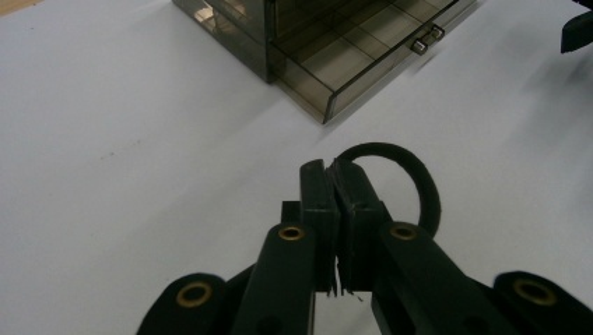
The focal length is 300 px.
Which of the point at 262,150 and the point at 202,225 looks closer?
the point at 202,225

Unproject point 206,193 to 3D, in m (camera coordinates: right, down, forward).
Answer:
(-0.057, 0.016, 0.190)

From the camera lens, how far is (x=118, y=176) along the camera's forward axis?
19.1cm

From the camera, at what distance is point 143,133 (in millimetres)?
207

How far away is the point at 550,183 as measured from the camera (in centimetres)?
20.9

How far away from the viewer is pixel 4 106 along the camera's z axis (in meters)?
0.209

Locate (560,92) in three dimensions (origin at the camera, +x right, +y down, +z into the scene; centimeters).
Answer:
(21.8, -6.2, 25.0)

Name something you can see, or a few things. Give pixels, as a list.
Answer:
- black elastic ring (420, 189)

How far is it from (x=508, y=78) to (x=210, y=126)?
24.6 centimetres

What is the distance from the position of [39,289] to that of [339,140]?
0.194m

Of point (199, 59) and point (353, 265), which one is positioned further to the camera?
point (199, 59)

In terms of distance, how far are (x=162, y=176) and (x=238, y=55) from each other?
0.110 metres

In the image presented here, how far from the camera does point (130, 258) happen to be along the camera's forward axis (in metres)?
0.169

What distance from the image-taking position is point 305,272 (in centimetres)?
5.9

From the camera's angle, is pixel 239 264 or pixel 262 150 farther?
pixel 262 150

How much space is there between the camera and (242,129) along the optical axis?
214mm

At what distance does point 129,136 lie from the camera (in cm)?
20.5

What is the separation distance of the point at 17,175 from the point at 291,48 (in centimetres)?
19.9
